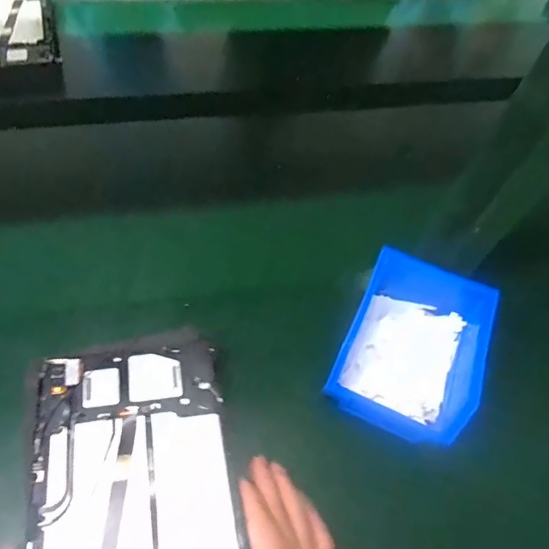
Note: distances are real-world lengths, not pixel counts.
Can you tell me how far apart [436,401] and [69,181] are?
0.645 meters

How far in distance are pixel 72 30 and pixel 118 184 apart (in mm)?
505

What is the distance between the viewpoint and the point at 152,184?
817mm

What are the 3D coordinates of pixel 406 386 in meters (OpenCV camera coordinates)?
(0.110, 0.098, 0.414)

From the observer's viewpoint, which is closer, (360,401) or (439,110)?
(360,401)

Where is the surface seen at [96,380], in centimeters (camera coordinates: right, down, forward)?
(-15.4, 9.0, 37.2)

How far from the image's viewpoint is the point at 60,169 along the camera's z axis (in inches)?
28.40

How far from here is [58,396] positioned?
35.5 cm

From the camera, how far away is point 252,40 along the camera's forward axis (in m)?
1.268

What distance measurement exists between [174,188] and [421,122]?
1.408 feet

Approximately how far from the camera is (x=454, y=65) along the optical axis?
3.995 feet

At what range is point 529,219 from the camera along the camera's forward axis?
0.638 m

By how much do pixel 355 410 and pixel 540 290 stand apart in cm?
33.0

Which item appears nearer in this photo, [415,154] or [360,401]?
[360,401]

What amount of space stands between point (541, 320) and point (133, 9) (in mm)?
1052

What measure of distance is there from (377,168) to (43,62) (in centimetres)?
54.4

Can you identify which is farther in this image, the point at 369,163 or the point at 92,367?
the point at 369,163

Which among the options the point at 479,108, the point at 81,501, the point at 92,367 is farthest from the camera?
the point at 479,108

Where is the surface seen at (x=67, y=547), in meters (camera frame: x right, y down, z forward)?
(-0.146, 0.190, 0.298)

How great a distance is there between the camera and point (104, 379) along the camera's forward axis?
1.224 ft

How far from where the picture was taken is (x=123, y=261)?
52.8 centimetres

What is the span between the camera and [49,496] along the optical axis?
0.314 meters

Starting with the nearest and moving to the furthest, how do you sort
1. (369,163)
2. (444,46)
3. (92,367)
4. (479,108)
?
(92,367), (479,108), (369,163), (444,46)
